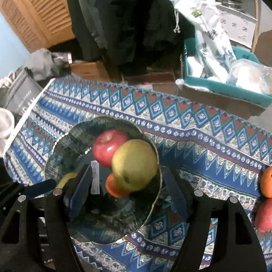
depth from camera for the pear at 133,164
5.9 inches
What gripper opening do I need for the pear at 133,164?
2.4 inches
